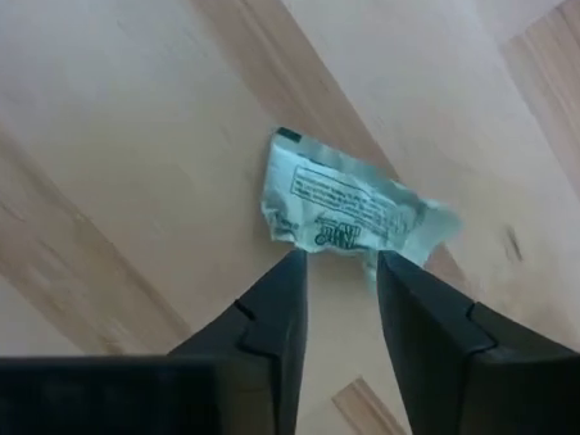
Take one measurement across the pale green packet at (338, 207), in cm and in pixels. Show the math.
Real size: about 5.3 cm
Endpoints: (266, 178), (433, 246)
Size in pixels = sqrt((433 - 266)^2 + (246 - 178)^2) = 180 px
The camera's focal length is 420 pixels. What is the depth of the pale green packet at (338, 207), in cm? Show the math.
Distance = focal length * real size / size in pixels = 420 * 5.3 / 180 = 12.4 cm
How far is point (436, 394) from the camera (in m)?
0.071
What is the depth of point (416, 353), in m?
0.079
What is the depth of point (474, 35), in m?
0.116
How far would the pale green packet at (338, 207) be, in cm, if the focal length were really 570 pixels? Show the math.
Distance = focal length * real size / size in pixels = 570 * 5.3 / 180 = 16.8 cm
